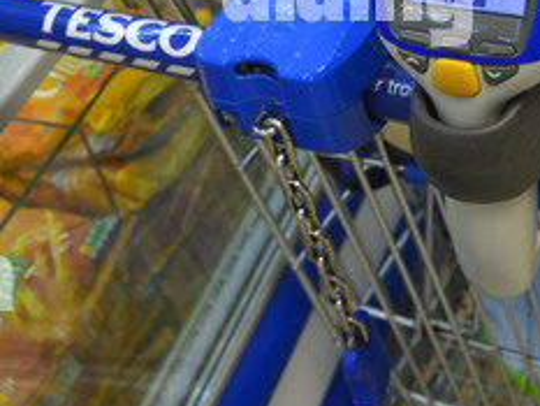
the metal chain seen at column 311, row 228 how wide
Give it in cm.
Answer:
1.0 cm.
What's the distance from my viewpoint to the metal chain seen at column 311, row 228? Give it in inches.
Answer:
28.4 in.
